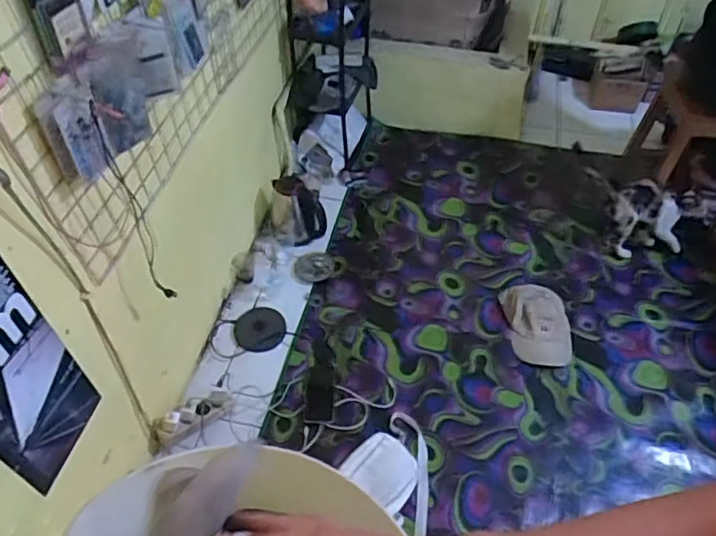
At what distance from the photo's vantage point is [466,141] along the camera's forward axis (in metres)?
2.254

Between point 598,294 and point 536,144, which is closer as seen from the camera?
point 598,294

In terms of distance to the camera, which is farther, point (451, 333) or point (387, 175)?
point (387, 175)

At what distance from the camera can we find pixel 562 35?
2503 mm

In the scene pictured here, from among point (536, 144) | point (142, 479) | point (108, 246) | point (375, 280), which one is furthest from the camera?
point (536, 144)

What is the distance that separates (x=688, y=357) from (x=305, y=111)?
1.361m

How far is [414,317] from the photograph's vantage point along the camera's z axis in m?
1.698

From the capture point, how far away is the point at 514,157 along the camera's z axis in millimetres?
2251

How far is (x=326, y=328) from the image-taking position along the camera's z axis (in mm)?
1658

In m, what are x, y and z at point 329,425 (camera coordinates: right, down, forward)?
(-0.072, 0.400, 1.476)

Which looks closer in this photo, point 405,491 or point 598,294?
point 405,491

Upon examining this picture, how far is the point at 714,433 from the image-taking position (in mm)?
1518

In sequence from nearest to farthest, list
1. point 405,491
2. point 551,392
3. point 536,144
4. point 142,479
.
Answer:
point 142,479, point 405,491, point 551,392, point 536,144

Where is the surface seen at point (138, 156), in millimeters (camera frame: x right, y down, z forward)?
(-417, -212, 1104)

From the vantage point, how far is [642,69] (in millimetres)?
2310

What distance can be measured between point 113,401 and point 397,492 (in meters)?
0.661

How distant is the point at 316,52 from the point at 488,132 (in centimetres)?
86.4

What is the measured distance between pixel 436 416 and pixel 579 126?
1512 millimetres

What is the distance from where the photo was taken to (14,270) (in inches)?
33.95

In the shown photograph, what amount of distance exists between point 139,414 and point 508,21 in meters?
1.685

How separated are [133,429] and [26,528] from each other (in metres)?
0.289

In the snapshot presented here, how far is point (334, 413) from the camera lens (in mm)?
1497

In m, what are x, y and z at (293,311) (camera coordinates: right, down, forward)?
(-0.187, 0.125, 1.680)
